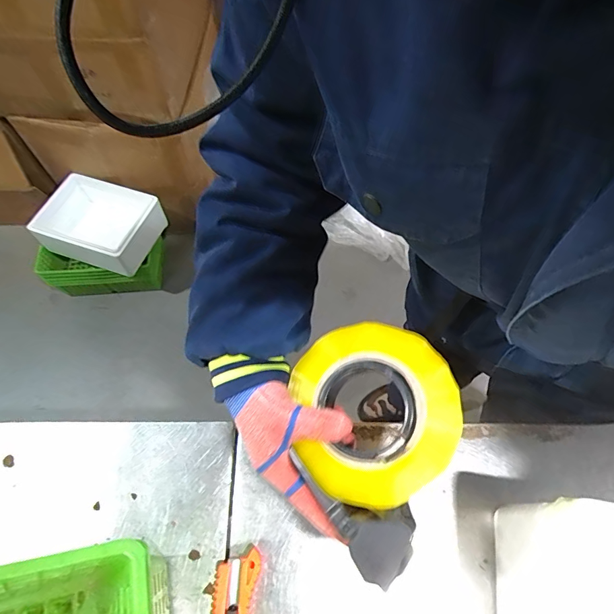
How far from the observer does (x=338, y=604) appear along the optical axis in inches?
14.26

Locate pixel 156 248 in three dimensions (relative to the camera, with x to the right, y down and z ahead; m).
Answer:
(-0.448, -0.175, 1.192)

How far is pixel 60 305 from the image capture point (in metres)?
1.265

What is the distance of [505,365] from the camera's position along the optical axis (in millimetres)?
461

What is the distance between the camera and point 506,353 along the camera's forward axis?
17.19 inches

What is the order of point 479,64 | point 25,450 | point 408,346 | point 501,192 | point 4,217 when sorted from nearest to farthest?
1. point 479,64
2. point 501,192
3. point 408,346
4. point 25,450
5. point 4,217

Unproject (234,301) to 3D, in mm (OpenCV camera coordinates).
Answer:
(-56, -4, 311)

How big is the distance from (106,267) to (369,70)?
3.697 feet

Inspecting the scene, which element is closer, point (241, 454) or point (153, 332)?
point (241, 454)

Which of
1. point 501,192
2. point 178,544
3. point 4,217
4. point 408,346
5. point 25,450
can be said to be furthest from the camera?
point 4,217

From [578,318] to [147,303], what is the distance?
1284mm

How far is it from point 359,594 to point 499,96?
1.327 feet

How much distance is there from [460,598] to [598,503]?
0.166 m

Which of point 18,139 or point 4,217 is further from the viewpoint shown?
point 4,217

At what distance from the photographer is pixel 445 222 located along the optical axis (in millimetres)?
210

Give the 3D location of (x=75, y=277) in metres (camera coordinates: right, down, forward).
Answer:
(-0.686, -0.087, 1.188)

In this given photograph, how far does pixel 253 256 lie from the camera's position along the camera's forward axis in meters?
0.319

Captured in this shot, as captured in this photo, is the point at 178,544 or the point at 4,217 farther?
the point at 4,217

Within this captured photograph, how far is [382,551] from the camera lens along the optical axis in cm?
26.5

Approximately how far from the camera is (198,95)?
112.4 cm

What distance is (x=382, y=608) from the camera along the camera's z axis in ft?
1.187

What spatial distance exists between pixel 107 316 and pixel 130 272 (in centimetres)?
23.6

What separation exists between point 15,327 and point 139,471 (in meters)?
1.092
